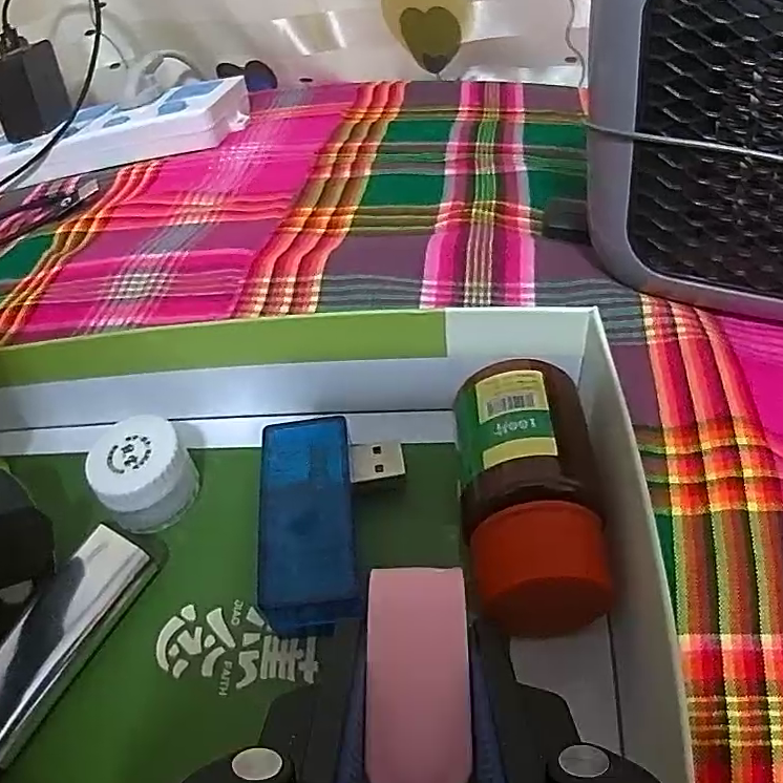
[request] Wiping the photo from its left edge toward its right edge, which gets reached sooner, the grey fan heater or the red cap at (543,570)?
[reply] the red cap
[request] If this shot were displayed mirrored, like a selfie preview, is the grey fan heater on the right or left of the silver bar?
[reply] left
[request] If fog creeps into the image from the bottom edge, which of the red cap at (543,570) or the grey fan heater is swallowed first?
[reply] the red cap
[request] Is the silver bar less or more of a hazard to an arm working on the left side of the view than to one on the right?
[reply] more
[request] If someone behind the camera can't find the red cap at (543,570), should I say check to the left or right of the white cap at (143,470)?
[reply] right
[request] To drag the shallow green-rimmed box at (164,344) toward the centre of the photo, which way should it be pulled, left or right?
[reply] right
